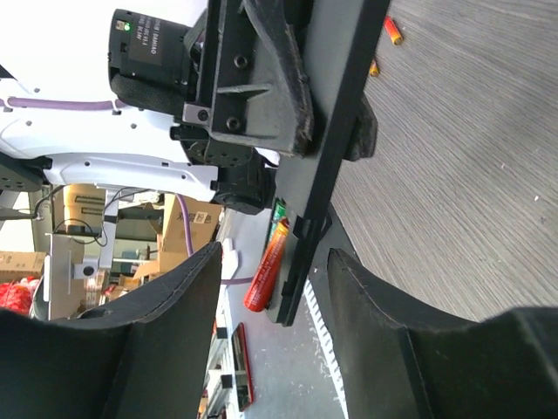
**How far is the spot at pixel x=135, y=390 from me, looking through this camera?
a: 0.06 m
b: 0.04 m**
a: 0.06 m

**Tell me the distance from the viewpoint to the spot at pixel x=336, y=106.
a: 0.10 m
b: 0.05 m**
a: 0.10 m

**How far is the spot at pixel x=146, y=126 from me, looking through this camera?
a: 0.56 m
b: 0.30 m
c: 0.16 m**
b: 0.30 m

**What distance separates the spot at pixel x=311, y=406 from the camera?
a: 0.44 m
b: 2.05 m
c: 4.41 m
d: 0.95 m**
a: 0.44 m

